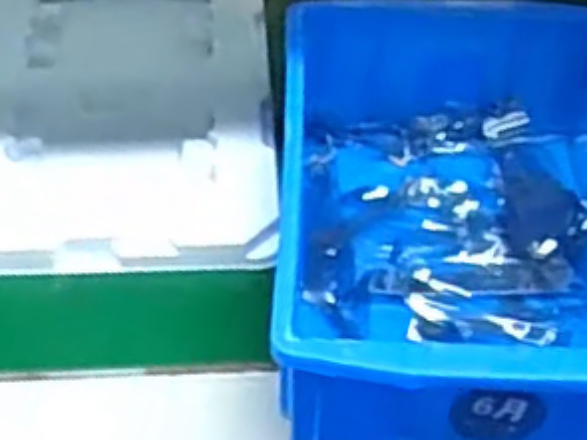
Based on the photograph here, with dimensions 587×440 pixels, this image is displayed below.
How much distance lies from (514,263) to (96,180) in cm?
17.4

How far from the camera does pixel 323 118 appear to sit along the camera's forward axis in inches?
19.69

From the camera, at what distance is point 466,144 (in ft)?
1.603

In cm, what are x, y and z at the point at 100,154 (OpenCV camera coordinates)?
(-8.4, -2.9, 48.5)

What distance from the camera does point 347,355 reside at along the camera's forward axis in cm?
32.5

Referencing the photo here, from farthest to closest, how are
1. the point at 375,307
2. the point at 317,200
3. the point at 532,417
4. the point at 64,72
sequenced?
the point at 64,72 → the point at 317,200 → the point at 375,307 → the point at 532,417

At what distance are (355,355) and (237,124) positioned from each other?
0.611ft

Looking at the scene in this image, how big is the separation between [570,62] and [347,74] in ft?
0.307

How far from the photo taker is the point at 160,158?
48.1 centimetres

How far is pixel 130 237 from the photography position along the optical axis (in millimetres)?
441

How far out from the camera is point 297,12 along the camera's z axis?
46.7 cm

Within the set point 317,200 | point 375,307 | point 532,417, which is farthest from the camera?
point 317,200

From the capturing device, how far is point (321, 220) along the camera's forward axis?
0.449m

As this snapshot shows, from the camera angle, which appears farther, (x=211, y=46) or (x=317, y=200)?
(x=211, y=46)

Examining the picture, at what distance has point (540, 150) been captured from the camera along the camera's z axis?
1.575 feet

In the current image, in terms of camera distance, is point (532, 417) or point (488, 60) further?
point (488, 60)

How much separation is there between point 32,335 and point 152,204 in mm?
84

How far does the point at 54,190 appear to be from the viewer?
1.529 feet

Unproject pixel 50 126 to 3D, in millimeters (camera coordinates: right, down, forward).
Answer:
(-109, -42, 499)

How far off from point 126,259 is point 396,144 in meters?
0.131

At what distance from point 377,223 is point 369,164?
0.134 ft

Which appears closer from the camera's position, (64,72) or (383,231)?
(383,231)

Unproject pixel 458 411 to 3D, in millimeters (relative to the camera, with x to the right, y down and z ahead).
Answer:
(51, 59, 354)
